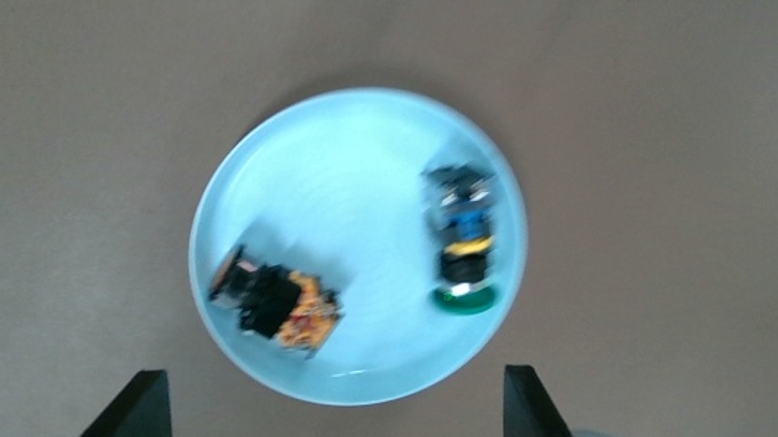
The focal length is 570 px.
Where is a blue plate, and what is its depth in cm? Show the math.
Location: (320, 189)
Edges: (189, 246), (526, 246)
Size in the image = 526 - 189 = 337 px
Actual size: about 18.7 cm
Distance from the camera = focal length * actual size / size in the image = 570 * 18.7 / 337 = 31.6 cm
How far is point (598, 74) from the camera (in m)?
0.33
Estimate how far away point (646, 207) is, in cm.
35.7
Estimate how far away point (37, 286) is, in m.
0.31
